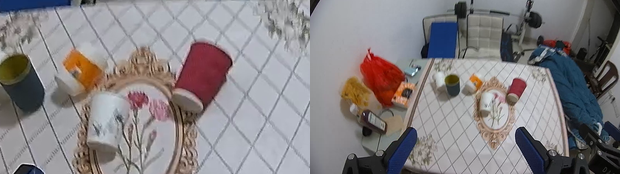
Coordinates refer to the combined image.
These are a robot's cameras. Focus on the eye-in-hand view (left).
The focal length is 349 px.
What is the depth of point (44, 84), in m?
0.680
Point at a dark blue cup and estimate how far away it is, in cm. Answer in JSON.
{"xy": [20, 82], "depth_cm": 56.5}
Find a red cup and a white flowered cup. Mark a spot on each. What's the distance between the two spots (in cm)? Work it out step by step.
Red cup: at (202, 75), depth ~ 60.3 cm
White flowered cup: at (105, 119), depth ~ 55.9 cm
Gap in the image plane ~ 17.7 cm
Depth gap = 60.3 - 55.9 = 4.4 cm
Straight-line distance = sqrt(gap in the image plane**2 + depth gap**2) = sqrt(17.7**2 + 4.4**2) = 18.2 cm
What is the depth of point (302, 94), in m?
0.648
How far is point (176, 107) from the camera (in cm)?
64.1
